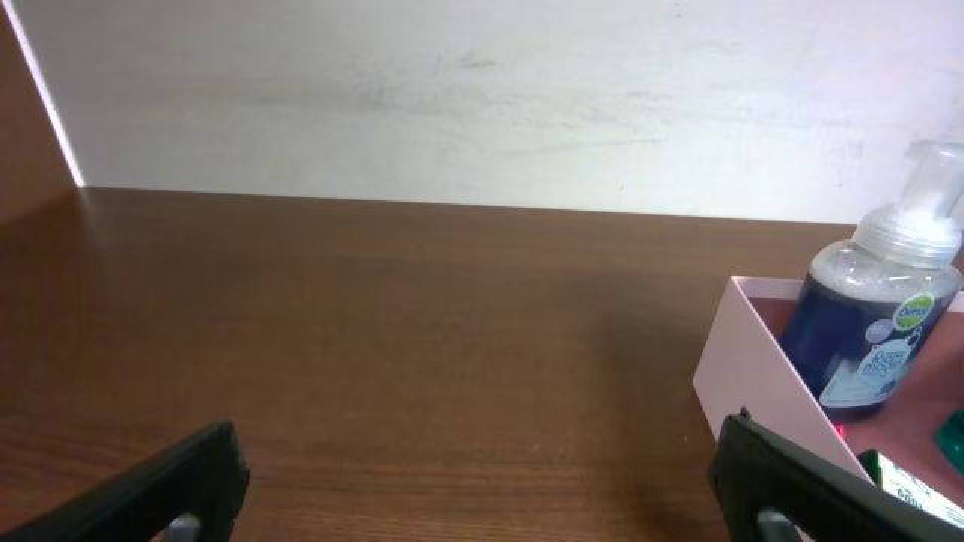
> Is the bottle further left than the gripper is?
No
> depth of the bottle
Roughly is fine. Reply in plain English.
It's 253mm away.
